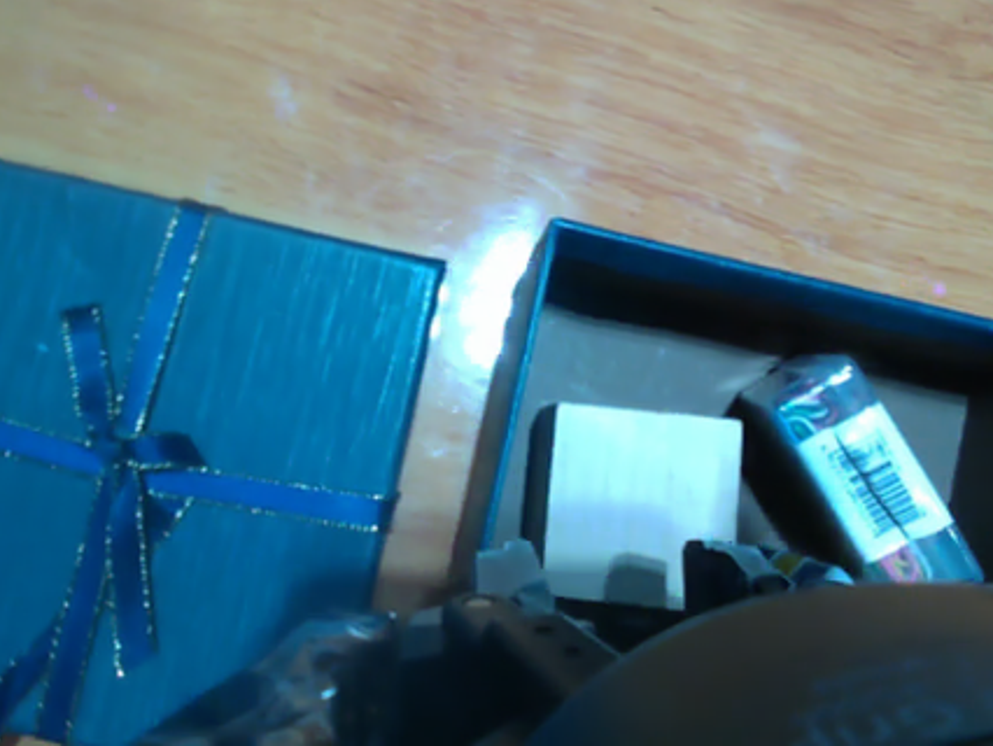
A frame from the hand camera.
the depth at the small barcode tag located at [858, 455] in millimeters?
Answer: 271 millimetres
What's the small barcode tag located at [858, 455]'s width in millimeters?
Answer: 24 millimetres
